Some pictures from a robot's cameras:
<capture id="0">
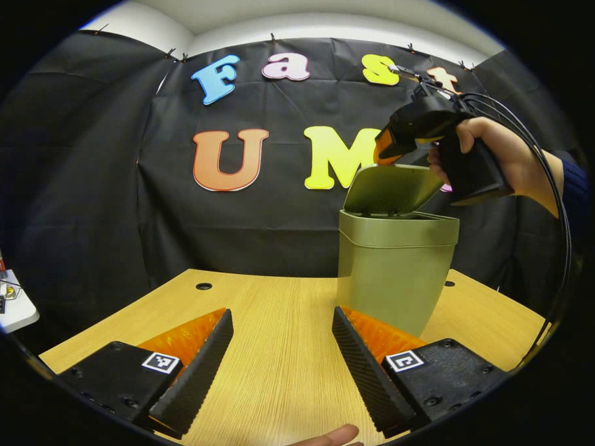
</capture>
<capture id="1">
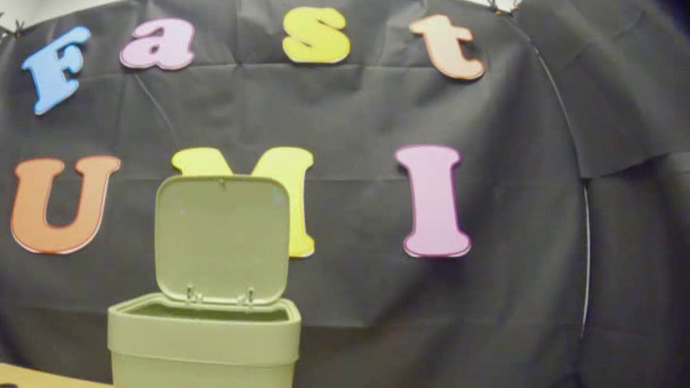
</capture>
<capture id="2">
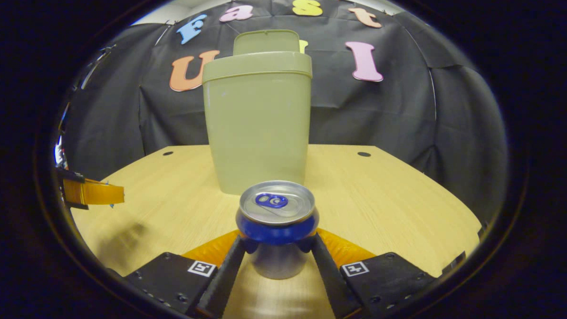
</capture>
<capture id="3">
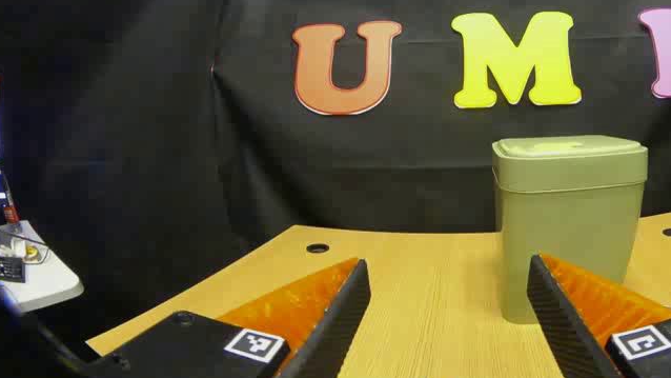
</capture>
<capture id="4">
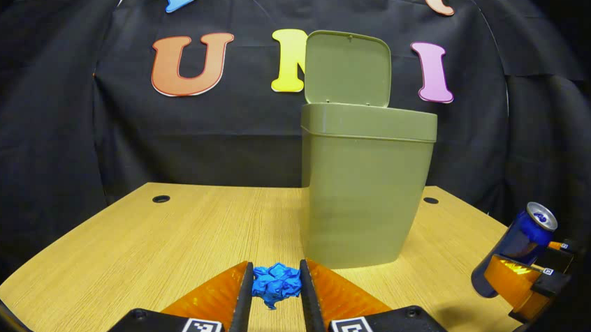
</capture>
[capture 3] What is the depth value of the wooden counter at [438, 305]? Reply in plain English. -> The wooden counter at [438, 305] sits about 47.5 centimeters away.
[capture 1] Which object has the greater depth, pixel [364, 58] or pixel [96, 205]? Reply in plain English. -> Pixel [364, 58] is farther.
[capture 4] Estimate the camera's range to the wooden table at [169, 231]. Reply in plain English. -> I'd estimate 36.2 centimeters.
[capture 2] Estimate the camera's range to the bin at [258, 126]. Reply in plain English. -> Roughly 24.9 centimeters.
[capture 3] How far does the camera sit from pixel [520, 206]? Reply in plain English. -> Looks like 31.8 centimeters.
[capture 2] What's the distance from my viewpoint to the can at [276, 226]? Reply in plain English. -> The can at [276, 226] sits about 9.5 centimeters away.
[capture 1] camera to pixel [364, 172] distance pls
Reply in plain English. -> 91.6 centimeters or so.
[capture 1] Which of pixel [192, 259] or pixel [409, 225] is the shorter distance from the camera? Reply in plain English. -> Going with pixel [192, 259].
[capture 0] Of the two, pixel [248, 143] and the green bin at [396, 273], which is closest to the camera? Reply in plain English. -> The green bin at [396, 273] is nearer the lens.
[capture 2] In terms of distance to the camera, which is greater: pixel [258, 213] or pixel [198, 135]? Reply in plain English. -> Pixel [198, 135] is farther.
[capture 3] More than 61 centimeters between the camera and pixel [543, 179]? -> no
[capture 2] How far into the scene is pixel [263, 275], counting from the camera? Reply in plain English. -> I'd say 11.9 centimeters.
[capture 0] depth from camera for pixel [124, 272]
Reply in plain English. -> That's 60.0 centimeters.
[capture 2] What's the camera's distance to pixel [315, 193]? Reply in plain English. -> Looks like 31.0 centimeters.
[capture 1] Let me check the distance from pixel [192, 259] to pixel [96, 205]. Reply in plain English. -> Around 49.4 centimeters.
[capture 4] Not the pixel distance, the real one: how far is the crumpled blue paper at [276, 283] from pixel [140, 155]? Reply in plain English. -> About 74.4 centimeters apart.
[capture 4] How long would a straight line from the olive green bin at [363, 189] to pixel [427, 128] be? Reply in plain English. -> I get 12.4 centimeters.
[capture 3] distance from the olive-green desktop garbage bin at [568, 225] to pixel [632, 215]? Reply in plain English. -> I'd say 8.1 centimeters.
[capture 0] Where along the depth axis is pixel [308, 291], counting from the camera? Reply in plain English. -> I'd estimate 54.9 centimeters.
